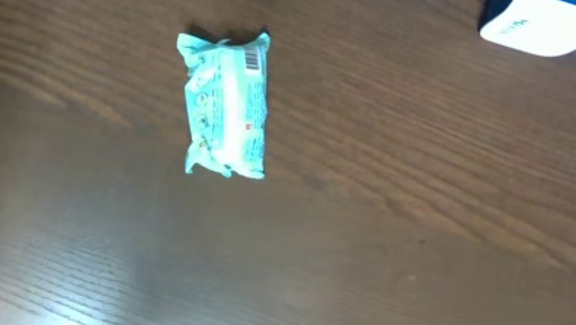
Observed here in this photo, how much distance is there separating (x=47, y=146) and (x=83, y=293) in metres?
0.133

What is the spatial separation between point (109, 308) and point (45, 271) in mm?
65

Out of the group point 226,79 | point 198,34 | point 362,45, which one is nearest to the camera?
point 226,79

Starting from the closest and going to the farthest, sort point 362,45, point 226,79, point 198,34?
point 226,79, point 198,34, point 362,45

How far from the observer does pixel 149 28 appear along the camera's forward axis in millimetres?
412

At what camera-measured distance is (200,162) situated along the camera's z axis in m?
0.415

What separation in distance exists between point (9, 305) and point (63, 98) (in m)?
0.187

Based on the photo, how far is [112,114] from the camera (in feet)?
1.324

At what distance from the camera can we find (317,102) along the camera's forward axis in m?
0.444

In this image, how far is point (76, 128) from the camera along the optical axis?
39.6cm

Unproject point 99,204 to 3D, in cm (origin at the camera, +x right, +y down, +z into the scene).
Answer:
(-16.6, 3.7, 39.9)

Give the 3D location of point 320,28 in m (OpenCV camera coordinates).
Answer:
(0.028, -0.122, 0.446)

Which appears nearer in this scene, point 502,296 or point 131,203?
point 131,203

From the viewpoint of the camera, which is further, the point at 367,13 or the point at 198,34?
the point at 367,13

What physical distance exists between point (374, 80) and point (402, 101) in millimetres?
33

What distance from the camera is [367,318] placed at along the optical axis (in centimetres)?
45.1

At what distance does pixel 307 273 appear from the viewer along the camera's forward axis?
0.440 m

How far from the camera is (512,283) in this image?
0.485 metres

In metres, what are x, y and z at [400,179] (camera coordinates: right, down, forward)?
(0.104, 0.017, 0.461)

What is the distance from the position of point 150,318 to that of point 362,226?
0.699 feet

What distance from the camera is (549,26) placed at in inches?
17.16

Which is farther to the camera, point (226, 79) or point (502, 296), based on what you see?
point (502, 296)

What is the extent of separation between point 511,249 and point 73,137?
1.404 feet
